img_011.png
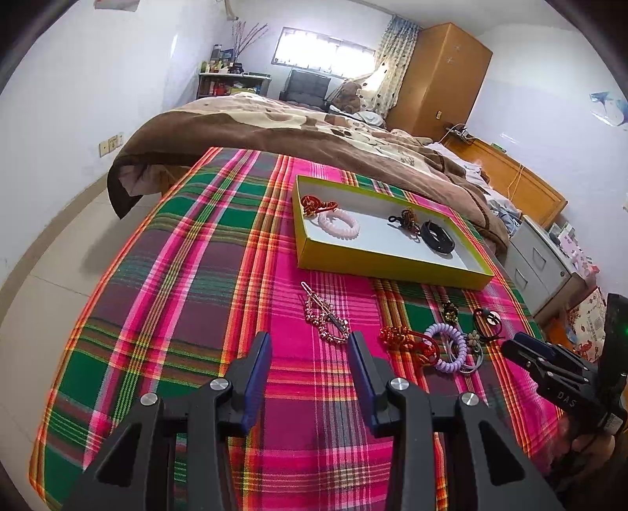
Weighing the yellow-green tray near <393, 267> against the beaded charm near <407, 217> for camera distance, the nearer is the yellow-green tray.
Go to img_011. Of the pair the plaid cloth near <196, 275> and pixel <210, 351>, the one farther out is the plaid cloth near <196, 275>.
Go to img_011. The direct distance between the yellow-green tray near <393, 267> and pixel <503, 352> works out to six inches.
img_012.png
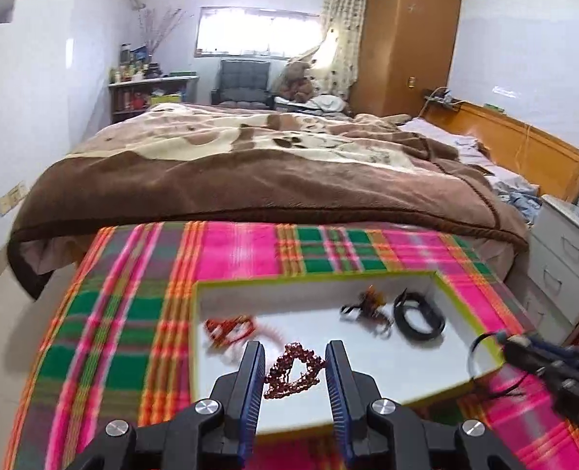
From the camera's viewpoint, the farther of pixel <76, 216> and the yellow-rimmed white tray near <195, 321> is pixel <76, 216>.
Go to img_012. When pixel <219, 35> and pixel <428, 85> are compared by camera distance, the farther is pixel <219, 35>.
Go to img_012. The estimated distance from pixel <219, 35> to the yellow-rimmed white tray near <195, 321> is one hundred nineteen inches.
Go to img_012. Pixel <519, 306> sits fourteen inches from the camera.
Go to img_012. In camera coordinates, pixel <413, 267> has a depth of sixteen inches.
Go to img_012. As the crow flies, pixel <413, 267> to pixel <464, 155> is fifty-four inches.
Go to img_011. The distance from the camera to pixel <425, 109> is seventy-three inches.
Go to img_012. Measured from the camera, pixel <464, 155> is fifty-five inches away.
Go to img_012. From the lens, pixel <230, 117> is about fifty-two inches away.
